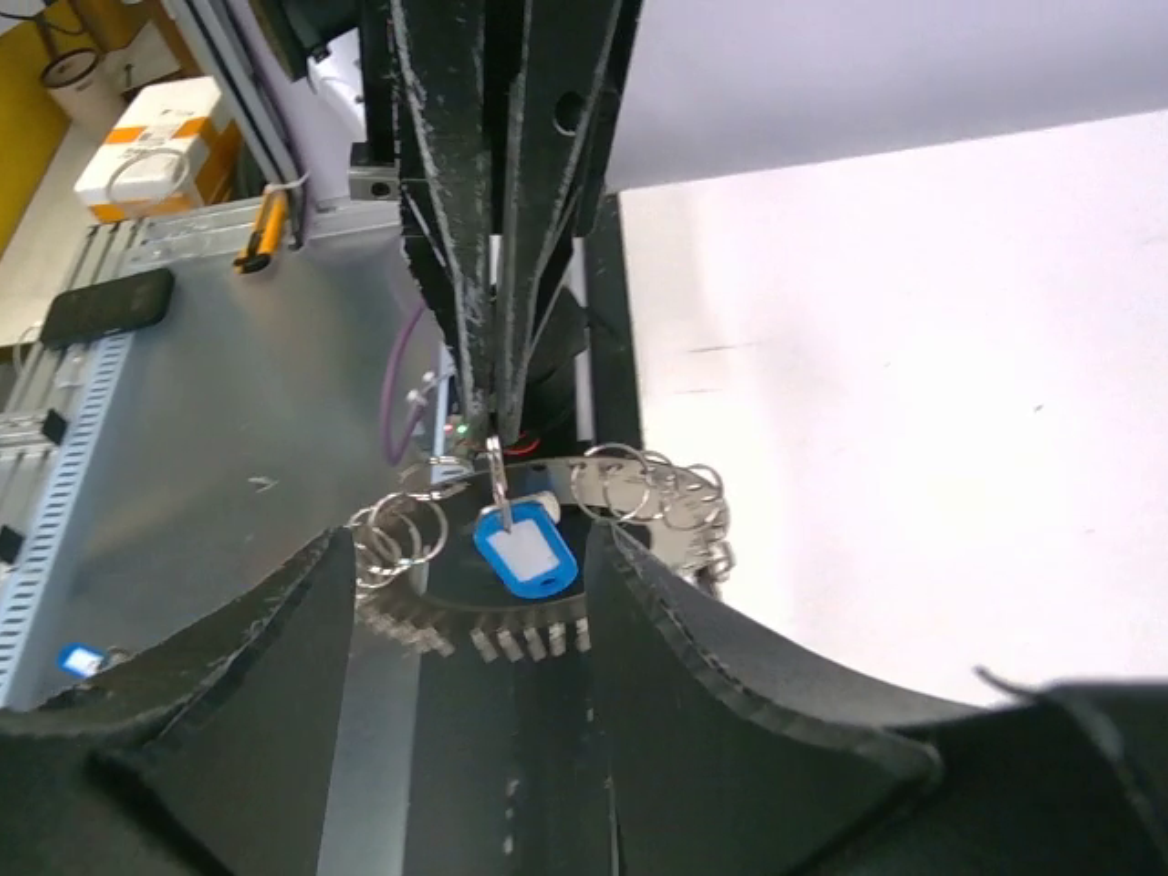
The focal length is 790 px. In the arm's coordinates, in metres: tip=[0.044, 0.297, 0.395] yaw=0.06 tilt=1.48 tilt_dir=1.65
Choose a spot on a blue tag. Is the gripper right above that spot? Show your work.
Blue tag: at (530, 557)
Spot straight below the gripper: (629, 836)
Offset right in the image ≈ 0.001 m
Offset up in the image ≈ 0.025 m
Image right, in the arm's axes = (cos(yaw), sin(yaw)) = (cos(0.06), sin(0.06)) = (0.998, 0.060)
Image up, in the arm's axes = (-sin(yaw), cos(yaw)) = (-0.060, 0.998)
Move = offset right × image right + offset up × image up = 0.001 × (0.998, 0.060) + 0.025 × (-0.060, 0.998) = (-0.001, 0.025) m
New position = tip + move = (0.044, 0.297) + (-0.001, 0.025) = (0.043, 0.322) m
Length of the move = √((-0.001)² + 0.025²) = 0.025 m
Lined up (within 0.02 m)? 0.025 ≥ 0.02, so no
